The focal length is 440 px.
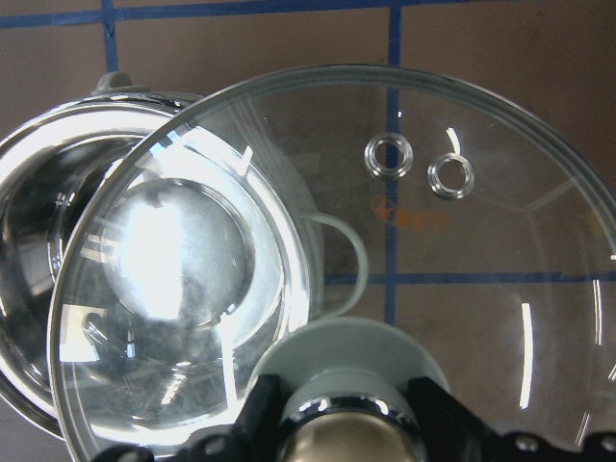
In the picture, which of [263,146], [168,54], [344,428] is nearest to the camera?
[344,428]

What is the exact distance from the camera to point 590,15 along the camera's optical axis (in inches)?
14.13

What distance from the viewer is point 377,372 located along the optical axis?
14.1cm

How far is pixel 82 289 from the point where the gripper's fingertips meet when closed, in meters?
0.12

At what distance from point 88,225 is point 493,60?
33.6cm

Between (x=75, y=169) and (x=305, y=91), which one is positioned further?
(x=75, y=169)

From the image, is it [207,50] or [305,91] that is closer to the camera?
[305,91]

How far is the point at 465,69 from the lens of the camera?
0.37m

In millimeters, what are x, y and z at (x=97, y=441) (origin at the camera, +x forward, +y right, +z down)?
(197, -96, 95)

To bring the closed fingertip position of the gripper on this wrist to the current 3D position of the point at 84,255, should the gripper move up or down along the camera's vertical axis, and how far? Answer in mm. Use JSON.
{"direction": "up", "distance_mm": 48}

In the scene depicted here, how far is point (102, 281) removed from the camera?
20.2 cm

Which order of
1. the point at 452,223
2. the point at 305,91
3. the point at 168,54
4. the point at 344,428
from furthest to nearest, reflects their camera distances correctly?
the point at 168,54, the point at 452,223, the point at 305,91, the point at 344,428

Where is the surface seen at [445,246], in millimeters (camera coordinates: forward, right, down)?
(385, 114, 16)

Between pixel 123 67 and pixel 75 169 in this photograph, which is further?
pixel 123 67

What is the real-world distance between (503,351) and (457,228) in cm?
13.1

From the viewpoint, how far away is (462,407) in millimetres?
128

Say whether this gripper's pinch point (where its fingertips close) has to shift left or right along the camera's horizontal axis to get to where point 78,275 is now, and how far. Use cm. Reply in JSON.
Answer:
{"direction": "left", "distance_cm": 11.1}

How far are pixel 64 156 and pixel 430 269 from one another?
300 millimetres

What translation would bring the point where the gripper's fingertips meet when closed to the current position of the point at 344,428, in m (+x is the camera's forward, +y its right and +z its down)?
(-0.039, -0.003, -0.006)

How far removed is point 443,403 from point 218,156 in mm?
141

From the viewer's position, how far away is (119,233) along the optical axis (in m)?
0.20

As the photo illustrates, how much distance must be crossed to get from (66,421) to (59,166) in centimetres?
17.7

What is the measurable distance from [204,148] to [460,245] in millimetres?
259

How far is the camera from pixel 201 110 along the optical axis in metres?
0.18

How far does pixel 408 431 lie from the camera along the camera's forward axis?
12.4 cm

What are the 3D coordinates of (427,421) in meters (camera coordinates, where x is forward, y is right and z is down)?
(0.134, 0.034, 0.058)

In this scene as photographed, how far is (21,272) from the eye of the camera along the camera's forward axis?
32.0cm
